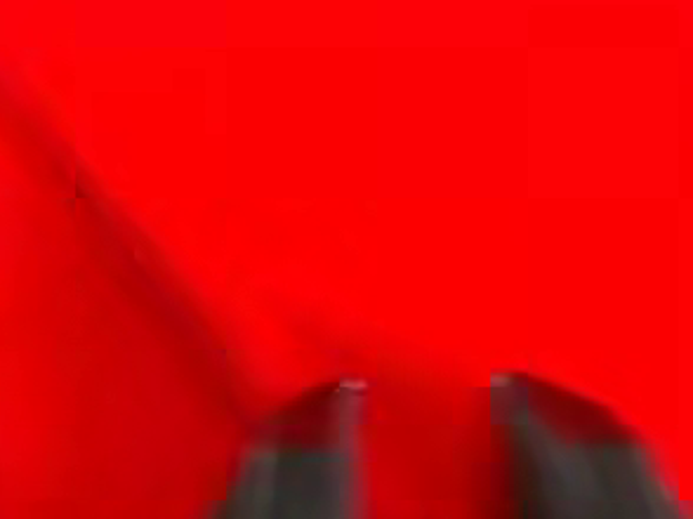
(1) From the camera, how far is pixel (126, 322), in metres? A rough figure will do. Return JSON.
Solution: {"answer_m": 0.12}
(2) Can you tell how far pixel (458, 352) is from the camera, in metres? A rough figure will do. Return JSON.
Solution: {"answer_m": 0.11}
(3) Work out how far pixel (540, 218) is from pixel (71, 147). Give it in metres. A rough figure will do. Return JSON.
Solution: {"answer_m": 0.07}
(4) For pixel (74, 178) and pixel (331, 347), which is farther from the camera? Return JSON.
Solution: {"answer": "pixel (74, 178)"}
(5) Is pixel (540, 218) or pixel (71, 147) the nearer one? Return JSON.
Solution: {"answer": "pixel (540, 218)"}
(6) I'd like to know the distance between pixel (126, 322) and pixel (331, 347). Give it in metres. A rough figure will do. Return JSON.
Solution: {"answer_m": 0.03}
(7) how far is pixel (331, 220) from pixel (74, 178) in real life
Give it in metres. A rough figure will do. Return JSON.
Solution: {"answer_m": 0.04}
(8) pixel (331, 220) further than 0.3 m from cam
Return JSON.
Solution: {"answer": false}
